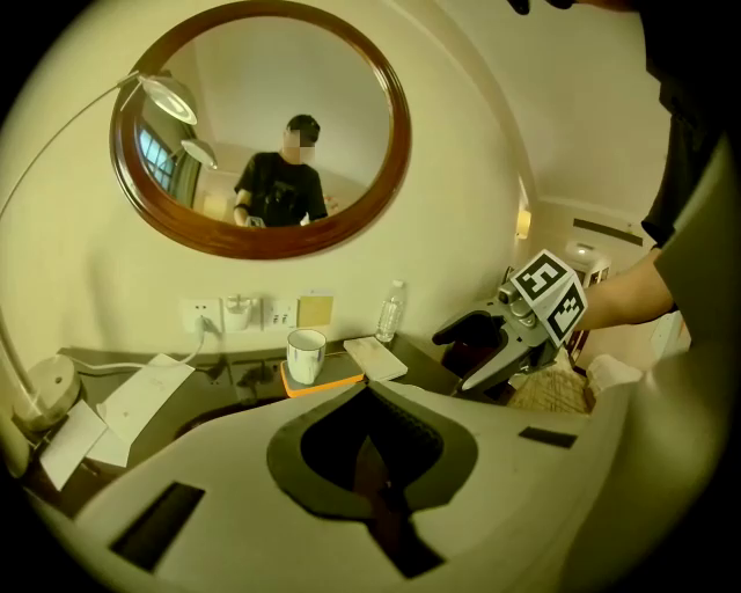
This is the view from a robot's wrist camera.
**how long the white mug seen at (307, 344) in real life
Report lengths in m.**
0.112

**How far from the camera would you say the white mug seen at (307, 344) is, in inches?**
14.3

